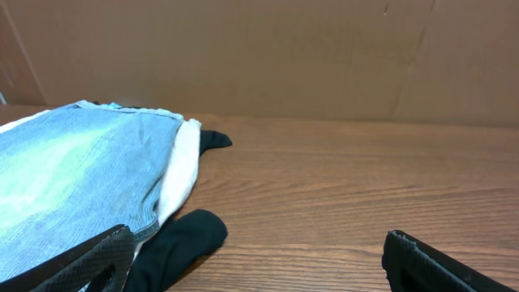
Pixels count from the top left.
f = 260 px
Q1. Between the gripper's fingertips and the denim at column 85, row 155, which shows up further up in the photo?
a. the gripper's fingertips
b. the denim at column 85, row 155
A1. b.

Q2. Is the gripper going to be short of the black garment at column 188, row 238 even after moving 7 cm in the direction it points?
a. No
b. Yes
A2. b.

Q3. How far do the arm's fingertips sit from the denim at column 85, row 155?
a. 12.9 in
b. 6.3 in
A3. a.

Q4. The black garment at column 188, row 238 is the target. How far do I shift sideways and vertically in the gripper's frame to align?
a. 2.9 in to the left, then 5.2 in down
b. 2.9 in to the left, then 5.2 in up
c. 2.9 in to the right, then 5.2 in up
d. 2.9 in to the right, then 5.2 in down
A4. a.

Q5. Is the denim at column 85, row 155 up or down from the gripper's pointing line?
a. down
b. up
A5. a.

